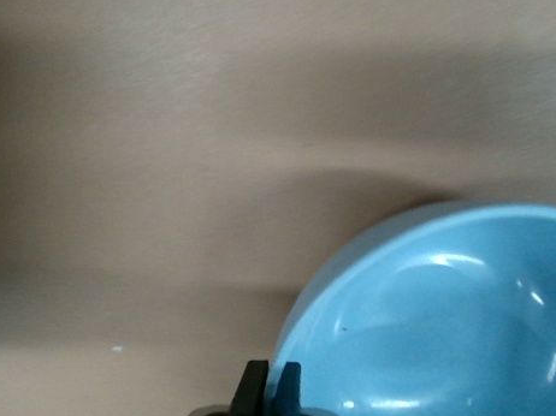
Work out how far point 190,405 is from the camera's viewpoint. around 0.211 meters
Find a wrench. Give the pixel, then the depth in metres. not visible
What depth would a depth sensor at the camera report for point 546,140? around 0.169 meters
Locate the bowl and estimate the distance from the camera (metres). 489,348, 0.182 meters
